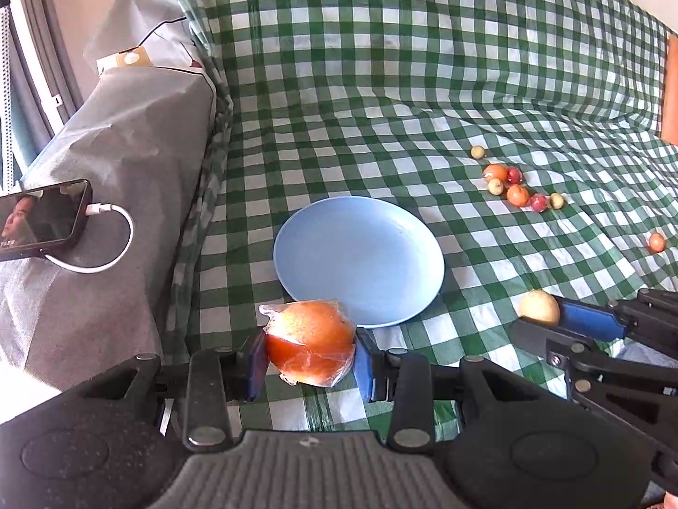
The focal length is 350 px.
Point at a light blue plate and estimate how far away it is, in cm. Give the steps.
Location: (362, 251)
Opposite edges: (282, 226), (439, 290)
Size in pixels = √((439 - 282)² + (290 - 226)²) = 170 px
Real size ≈ 20.0 cm
Distance from the camera = focal length · real size / size in pixels = 350 · 20.0 / 170 = 41.2 cm
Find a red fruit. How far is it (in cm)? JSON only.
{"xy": [538, 200], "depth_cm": 46.8}
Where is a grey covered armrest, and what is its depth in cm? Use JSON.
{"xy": [138, 137], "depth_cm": 35.2}
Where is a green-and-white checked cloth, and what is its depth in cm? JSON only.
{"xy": [362, 61], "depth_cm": 63.4}
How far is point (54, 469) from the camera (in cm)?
3.9
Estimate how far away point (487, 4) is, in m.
0.550
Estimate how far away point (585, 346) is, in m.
0.119
